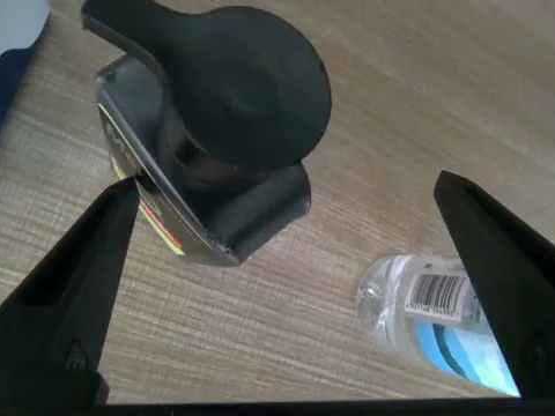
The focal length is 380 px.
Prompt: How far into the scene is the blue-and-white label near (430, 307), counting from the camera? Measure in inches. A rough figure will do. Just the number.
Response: 7

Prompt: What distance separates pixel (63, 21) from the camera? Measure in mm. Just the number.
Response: 177

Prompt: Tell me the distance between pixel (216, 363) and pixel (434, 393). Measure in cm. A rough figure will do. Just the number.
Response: 14

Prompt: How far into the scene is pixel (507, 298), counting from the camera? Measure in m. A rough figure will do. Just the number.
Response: 0.09

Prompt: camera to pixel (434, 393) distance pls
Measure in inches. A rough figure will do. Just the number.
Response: 9

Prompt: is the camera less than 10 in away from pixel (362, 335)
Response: Yep.

